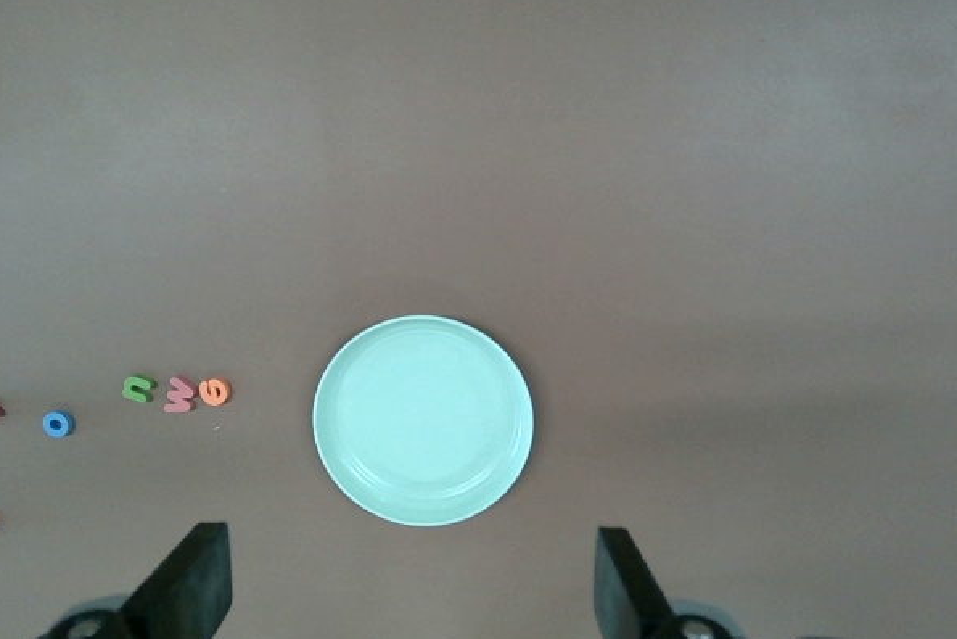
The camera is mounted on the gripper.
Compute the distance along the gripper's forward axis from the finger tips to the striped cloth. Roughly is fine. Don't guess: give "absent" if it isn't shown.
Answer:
absent
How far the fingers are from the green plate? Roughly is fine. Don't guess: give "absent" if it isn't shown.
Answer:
Distance is 418mm.
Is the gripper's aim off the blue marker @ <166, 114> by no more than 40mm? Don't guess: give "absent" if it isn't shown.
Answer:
absent
